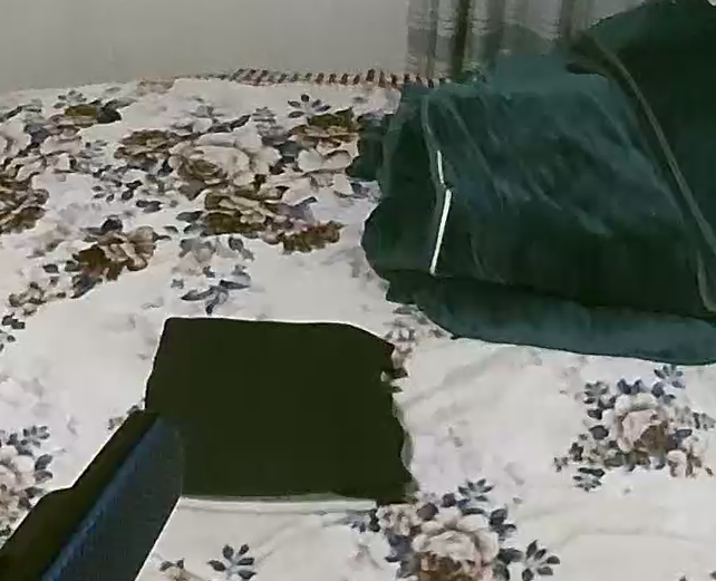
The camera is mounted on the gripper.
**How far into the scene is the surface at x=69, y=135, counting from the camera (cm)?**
roughly 131.6 cm

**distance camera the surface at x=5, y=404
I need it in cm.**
roughly 84.0 cm

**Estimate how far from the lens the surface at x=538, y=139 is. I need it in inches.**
roughly 37.5 in

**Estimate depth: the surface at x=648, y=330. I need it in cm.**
roughly 88.8 cm

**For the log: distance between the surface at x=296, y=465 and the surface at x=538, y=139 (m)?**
roughly 0.564 m

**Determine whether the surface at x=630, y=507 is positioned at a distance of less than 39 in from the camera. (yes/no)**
yes

